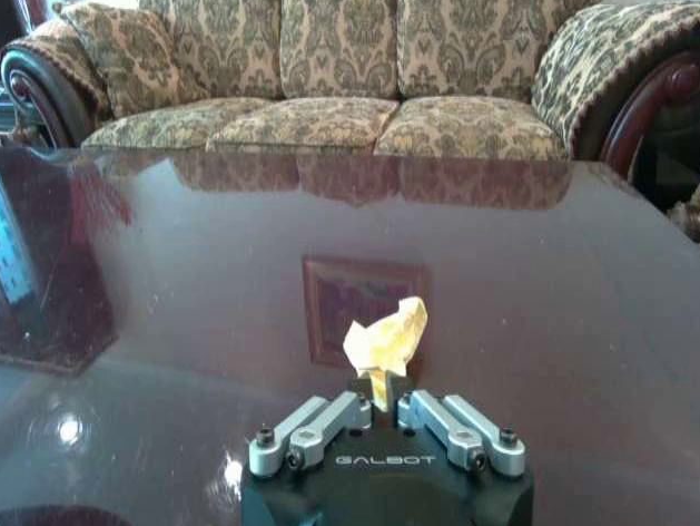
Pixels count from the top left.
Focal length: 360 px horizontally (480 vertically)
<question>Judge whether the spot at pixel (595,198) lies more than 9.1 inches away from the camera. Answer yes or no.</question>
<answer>yes</answer>
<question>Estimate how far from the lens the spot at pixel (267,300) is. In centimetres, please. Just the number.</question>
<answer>33.7</answer>
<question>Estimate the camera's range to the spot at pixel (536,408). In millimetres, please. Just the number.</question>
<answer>228</answer>
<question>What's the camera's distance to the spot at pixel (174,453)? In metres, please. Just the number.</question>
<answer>0.218</answer>
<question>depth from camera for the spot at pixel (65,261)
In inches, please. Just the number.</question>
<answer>16.4</answer>
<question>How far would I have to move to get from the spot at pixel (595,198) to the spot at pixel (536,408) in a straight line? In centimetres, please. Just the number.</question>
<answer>35.7</answer>
